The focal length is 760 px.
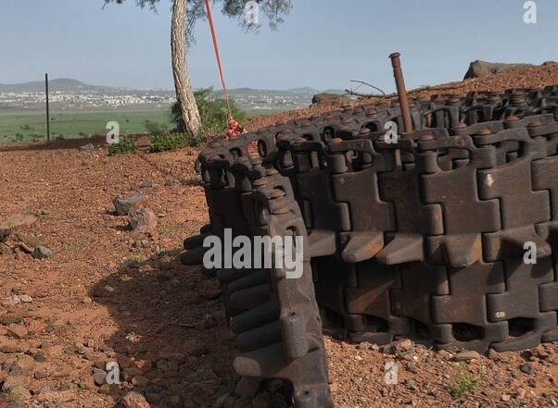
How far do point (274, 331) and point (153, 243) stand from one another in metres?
4.25

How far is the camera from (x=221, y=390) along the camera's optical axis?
4.35 m

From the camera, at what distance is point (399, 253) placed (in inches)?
170

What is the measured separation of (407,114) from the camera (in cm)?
574

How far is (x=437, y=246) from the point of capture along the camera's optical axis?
431cm

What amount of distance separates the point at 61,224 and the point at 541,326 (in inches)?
246

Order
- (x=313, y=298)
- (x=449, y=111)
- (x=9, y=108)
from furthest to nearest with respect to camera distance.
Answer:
(x=9, y=108), (x=449, y=111), (x=313, y=298)

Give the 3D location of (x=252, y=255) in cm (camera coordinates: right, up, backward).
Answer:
(-17, -33, -482)

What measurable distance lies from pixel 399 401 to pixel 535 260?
1171 millimetres

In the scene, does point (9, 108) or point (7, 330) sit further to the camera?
point (9, 108)

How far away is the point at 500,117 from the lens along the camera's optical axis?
7.07m

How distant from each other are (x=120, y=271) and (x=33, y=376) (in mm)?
2540

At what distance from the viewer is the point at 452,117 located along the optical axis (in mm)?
7313

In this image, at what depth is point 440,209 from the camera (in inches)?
171

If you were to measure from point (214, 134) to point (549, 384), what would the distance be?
37.6 ft

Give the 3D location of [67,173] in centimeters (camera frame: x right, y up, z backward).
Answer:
(-362, 51, -1305)

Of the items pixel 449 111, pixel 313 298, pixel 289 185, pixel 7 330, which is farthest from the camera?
pixel 449 111

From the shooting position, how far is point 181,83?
16.0 meters

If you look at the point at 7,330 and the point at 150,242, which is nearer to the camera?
the point at 7,330

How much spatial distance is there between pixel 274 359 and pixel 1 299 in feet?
12.8

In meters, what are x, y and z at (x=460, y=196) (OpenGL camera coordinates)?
(1.00, 0.03, -4.31)

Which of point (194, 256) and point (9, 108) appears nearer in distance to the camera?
point (194, 256)

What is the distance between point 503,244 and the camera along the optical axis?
4311mm
